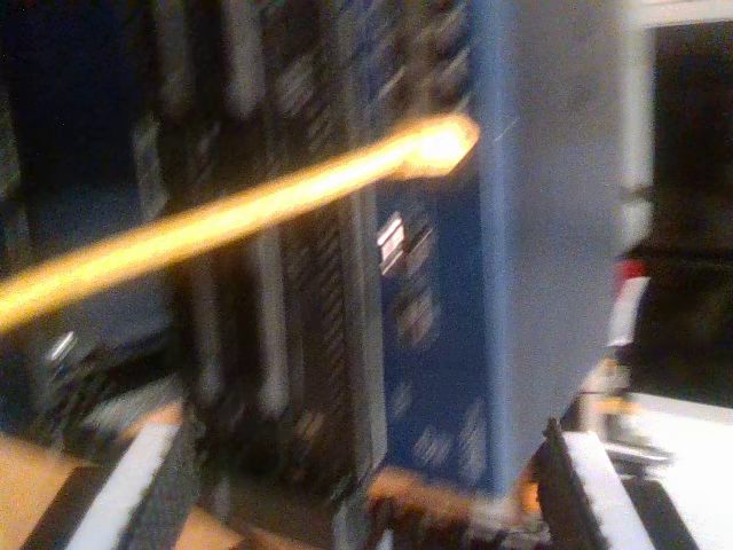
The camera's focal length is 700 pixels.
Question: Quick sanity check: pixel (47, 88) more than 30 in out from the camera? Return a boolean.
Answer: False

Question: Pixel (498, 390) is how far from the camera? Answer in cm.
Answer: 23.2 cm

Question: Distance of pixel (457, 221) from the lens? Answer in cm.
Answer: 22.4 cm

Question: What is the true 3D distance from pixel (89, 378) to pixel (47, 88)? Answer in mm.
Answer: 139 mm

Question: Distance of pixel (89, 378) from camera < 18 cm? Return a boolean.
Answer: False

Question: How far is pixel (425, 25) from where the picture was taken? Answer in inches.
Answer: 8.5 in

